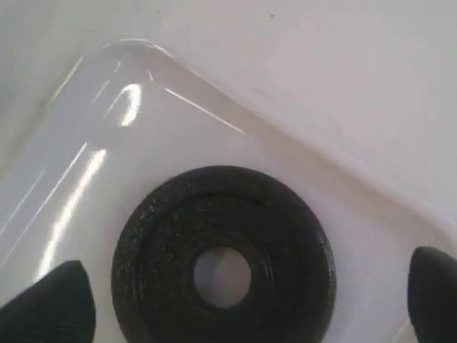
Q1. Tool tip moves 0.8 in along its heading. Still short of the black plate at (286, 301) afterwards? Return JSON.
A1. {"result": true}

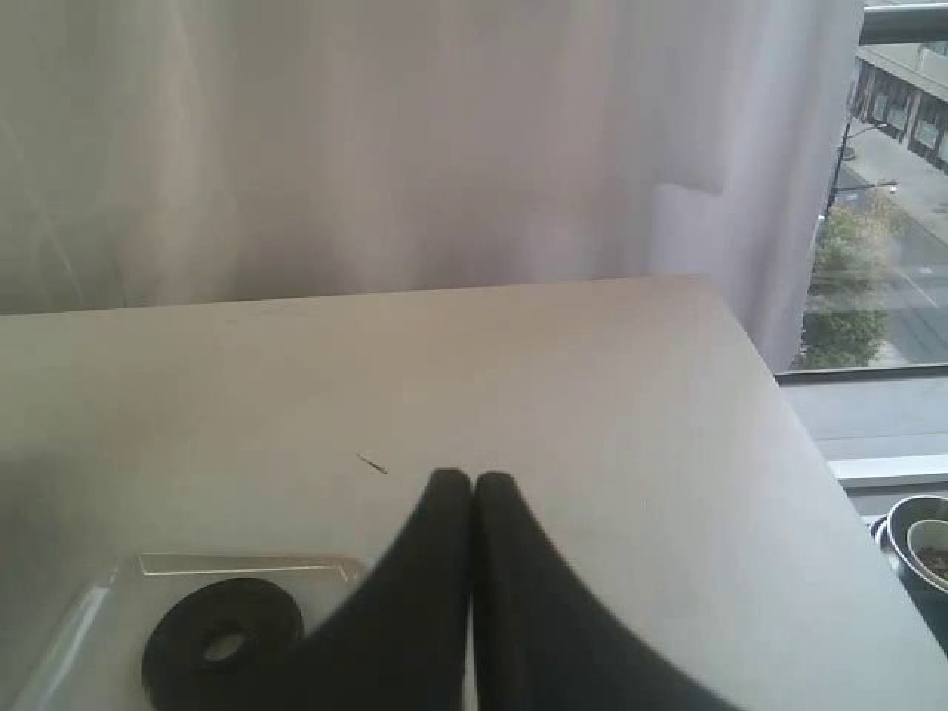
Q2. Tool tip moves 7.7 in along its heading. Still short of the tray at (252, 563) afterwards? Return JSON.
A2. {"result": true}

